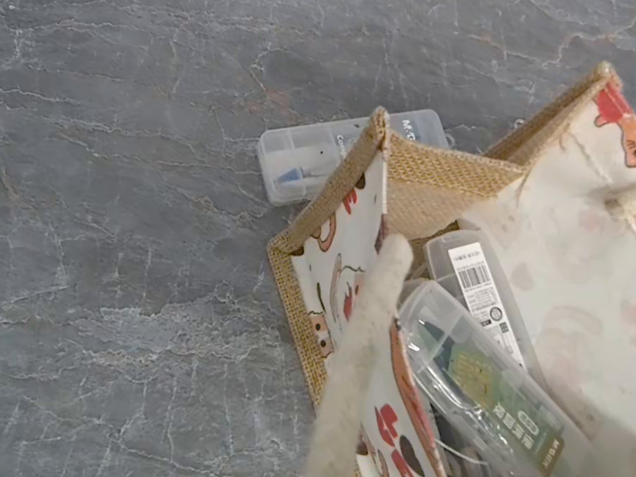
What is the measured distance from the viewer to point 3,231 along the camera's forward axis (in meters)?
0.30

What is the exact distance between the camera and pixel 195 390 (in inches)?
12.11

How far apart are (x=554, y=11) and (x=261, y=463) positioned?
1.293 ft

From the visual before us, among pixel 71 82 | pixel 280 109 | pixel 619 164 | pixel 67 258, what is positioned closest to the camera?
pixel 619 164

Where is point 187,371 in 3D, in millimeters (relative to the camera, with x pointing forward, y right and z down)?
(309, -69, 65)

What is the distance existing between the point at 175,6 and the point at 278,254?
16.9cm

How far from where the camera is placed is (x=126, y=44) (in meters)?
0.35

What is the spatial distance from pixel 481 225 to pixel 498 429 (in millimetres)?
111

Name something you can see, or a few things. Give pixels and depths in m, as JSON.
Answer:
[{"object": "canvas bag", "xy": [618, 310], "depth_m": 0.287}]

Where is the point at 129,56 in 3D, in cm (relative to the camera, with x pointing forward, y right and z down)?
(35.1, -11.7, -10.6)

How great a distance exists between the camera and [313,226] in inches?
10.86

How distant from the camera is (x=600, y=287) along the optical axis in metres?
0.29

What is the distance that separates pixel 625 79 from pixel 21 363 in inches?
18.42

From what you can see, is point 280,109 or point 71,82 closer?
point 71,82

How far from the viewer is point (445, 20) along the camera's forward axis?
42.9cm

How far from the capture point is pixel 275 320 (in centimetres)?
32.8

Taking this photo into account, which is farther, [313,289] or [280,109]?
[280,109]

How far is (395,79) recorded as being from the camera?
15.74 inches
